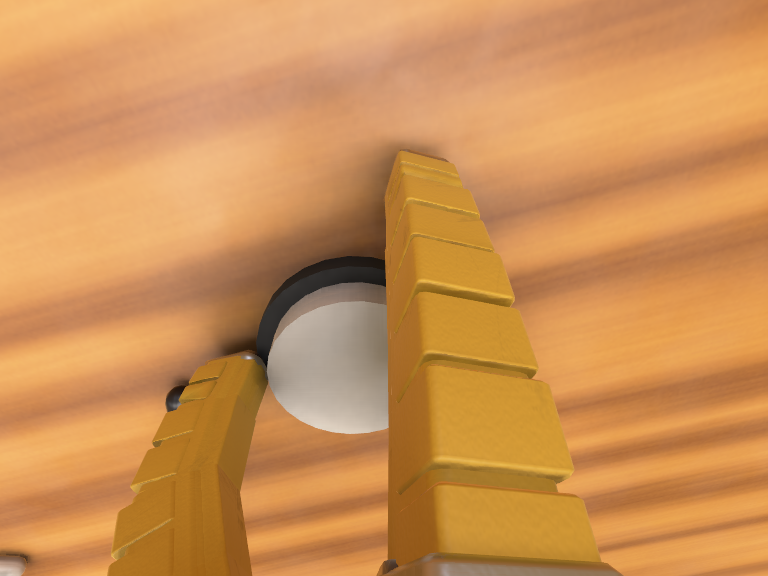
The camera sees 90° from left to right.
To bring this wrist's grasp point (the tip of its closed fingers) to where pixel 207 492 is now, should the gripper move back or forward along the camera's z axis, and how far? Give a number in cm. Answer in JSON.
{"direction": "back", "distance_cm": 4.8}

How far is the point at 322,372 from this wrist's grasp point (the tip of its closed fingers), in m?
0.024

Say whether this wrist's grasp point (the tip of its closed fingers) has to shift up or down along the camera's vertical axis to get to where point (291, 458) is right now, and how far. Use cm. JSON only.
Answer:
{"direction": "down", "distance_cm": 6.5}

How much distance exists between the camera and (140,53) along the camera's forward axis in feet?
0.331

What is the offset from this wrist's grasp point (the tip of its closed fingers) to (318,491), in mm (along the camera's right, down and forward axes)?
(-29, 88, 57)

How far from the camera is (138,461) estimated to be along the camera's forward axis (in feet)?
0.583

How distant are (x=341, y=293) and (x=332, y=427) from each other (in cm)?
5.5

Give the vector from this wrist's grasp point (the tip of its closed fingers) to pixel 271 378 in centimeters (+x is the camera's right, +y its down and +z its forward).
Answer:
(-3.4, 1.5, -0.8)

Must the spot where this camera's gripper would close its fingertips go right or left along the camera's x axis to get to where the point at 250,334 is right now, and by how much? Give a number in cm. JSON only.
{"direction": "left", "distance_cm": 4.6}

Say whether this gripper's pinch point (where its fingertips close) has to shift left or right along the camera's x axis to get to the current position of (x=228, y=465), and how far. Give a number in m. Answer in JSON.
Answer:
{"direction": "left", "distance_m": 0.038}

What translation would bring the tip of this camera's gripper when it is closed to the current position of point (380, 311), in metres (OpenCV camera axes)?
(0.003, -0.009, -0.019)

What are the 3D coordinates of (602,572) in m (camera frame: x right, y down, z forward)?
(0.020, 0.026, 0.036)

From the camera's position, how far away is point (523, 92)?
112 millimetres

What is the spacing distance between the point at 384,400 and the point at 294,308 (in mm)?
44

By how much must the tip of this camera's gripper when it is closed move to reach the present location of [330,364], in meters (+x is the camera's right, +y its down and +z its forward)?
(-0.013, 0.008, -0.016)

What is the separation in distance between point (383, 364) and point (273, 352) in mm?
36

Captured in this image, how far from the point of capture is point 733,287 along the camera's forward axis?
15.1 centimetres

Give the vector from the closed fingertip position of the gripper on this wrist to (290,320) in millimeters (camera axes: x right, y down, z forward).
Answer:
(-26, -6, -16)

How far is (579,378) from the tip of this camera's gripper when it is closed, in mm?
98

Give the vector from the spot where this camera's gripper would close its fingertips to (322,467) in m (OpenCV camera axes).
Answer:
(-0.026, 0.071, 0.048)
